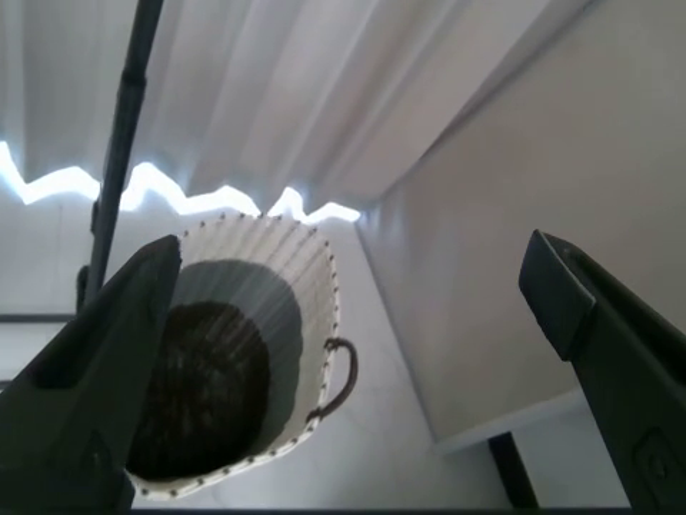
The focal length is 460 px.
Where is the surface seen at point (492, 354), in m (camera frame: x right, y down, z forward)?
(0.415, 0.268, 1.307)

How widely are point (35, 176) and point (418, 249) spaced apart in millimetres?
1131

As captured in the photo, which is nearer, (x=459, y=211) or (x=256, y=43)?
(x=256, y=43)

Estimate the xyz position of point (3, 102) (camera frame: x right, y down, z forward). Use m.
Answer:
(-0.774, -0.355, 1.001)

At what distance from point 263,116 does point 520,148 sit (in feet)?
2.31

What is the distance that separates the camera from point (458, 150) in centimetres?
143.2

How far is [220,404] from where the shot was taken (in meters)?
1.10

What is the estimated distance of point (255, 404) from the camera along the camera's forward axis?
104.5 centimetres

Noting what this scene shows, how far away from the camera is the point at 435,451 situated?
1.44 m

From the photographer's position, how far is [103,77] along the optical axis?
1.03 m

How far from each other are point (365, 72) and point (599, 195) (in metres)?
0.65

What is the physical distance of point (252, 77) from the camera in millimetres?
1139

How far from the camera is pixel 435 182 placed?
1.50m

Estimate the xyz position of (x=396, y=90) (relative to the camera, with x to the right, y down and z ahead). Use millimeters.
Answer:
(148, -459, 1282)

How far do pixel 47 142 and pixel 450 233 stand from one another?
3.754 feet

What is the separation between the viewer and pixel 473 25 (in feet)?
3.78

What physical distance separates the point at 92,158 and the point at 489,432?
1316 millimetres

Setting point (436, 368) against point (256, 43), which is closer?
point (256, 43)

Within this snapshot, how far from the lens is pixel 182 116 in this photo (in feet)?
3.90

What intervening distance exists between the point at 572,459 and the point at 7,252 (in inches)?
59.10

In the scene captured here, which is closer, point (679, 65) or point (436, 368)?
point (679, 65)
